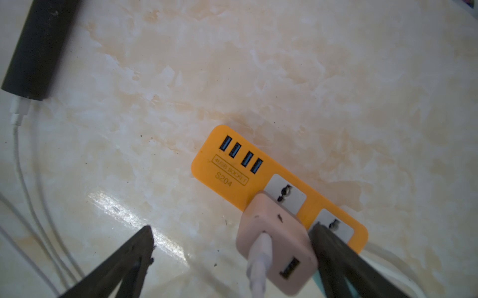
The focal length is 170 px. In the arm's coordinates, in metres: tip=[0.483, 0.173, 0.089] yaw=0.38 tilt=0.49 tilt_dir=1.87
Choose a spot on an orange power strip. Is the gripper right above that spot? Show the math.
Orange power strip: at (238, 171)
Spot straight below the gripper: (234, 238)
Offset right in the picture ≈ 0.005 m
Offset up in the picture ≈ 0.030 m
Picture right, in the arm's axes = (cos(yaw), sin(yaw)) = (cos(0.38), sin(0.38)) = (0.929, 0.371)
Picture up, in the arm's axes = (-sin(yaw), cos(yaw)) = (-0.371, 0.929)
Move = offset right * picture right + offset up * picture up = 0.005 * (0.929, 0.371) + 0.030 * (-0.371, 0.929) = (-0.006, 0.030) m
Target = tip + move = (0.483, 0.173) + (-0.006, 0.030) = (0.477, 0.203) m
Length of the move = sqrt((-0.006)^2 + 0.030^2) = 0.031 m
Lined up (within 0.02 m)? 0.031 >= 0.02, so no
